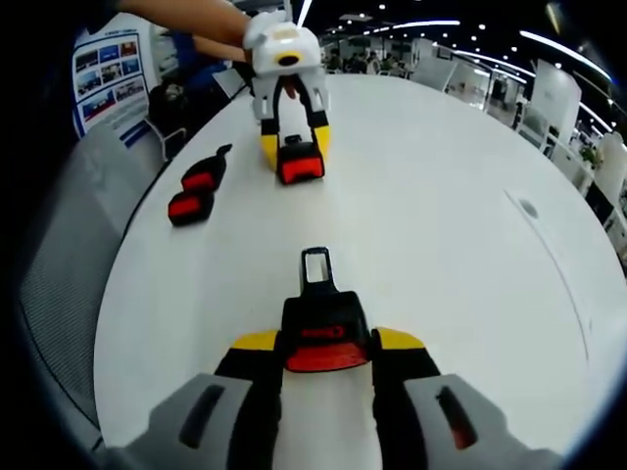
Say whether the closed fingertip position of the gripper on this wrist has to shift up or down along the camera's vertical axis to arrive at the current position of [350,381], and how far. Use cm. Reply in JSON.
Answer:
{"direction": "down", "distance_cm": 2.6}

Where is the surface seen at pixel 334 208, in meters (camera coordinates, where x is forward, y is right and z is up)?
(0.202, 0.012, 0.030)

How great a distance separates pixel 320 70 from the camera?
0.640 feet

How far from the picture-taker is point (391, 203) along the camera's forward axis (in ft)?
0.666

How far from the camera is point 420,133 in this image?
336 mm

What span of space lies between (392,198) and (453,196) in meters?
0.083

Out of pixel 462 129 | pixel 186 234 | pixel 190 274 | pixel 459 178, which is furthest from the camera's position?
pixel 462 129

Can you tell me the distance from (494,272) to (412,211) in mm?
106

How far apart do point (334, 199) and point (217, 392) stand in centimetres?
19.3

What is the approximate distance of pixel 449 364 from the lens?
101mm

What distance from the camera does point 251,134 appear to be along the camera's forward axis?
0.360 metres

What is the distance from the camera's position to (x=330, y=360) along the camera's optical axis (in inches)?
3.68

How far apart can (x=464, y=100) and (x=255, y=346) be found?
6.321 meters

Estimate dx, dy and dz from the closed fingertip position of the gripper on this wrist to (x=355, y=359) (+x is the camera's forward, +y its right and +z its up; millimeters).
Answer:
(-32, 13, -1)

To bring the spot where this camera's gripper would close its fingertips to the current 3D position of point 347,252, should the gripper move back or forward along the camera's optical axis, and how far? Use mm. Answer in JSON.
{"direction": "forward", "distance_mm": 42}

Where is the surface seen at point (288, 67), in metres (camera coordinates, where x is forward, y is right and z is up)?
(0.174, -0.039, 0.198)

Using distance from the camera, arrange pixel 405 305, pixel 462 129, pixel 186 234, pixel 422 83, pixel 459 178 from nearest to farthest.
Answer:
pixel 405 305 < pixel 186 234 < pixel 459 178 < pixel 462 129 < pixel 422 83

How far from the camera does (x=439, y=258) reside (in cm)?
15.8

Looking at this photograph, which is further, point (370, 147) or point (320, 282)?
point (370, 147)

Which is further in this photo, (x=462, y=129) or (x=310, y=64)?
(x=462, y=129)

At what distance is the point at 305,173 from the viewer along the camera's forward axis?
21.5 cm

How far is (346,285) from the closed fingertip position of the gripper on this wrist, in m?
0.038

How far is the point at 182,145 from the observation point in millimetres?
1363

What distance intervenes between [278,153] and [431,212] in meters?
0.187

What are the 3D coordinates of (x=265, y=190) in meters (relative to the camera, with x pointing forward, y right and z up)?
(0.228, -0.065, 0.056)

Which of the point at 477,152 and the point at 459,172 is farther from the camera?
the point at 477,152

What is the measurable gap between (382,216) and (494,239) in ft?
0.432
